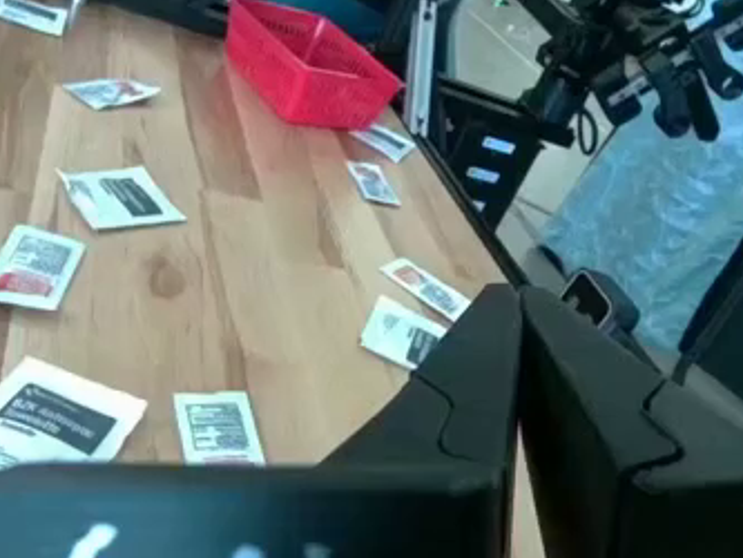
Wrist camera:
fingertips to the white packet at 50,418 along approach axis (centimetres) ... 12.1
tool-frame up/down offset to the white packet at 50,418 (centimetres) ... 10.9 down
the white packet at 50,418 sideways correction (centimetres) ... 16.0 left
